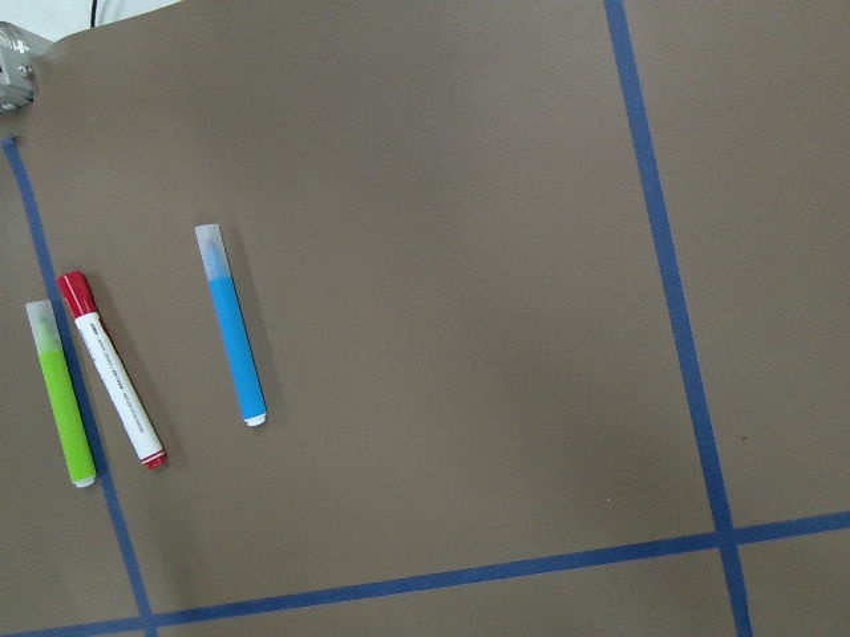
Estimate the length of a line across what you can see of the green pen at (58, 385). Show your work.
Physical size ≈ 13.2 cm
Endpoints: (37, 302), (85, 485)
Size in pixels = sqrt((85 - 37)^2 + (485 - 302)^2) = 189 px
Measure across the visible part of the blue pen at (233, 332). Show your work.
Physical size ≈ 13.3 cm
Endpoints: (205, 224), (257, 424)
Size in pixels = sqrt((257 - 205)^2 + (424 - 224)^2) = 207 px
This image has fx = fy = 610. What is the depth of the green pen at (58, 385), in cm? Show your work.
Distance from the camera = focal length * physical size / size in pixels = 610 * 13.2 / 189 = 42.6 cm
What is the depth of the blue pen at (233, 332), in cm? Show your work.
Distance from the camera = focal length * physical size / size in pixels = 610 * 13.3 / 207 = 39.2 cm
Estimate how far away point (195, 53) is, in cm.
39.2
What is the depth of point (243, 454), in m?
0.413
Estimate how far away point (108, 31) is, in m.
0.399
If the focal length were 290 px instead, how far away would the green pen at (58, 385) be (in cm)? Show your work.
Distance from the camera = focal length * physical size / size in pixels = 290 * 13.2 / 189 = 20.3 cm
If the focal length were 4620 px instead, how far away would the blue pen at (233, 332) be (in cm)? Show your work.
Distance from the camera = focal length * physical size / size in pixels = 4620 * 13.3 / 207 = 296.8 cm
